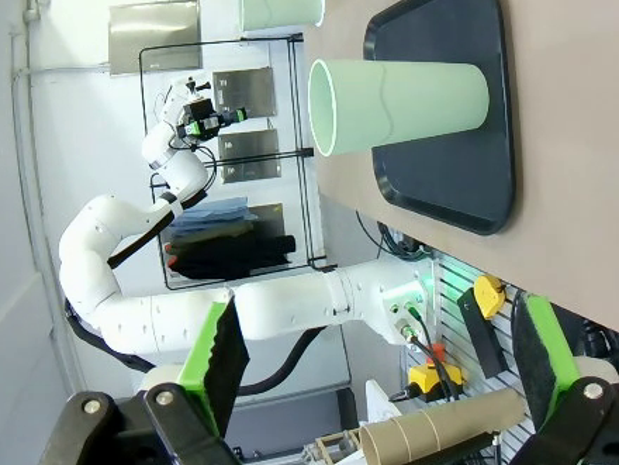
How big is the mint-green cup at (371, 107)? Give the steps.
True span: about 17.2 cm
Endpoints: (308, 107), (487, 107)
Span in the image = 487 - 308 = 179 px
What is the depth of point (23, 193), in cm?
328.8
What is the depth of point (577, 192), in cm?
38.0
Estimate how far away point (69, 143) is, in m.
3.620
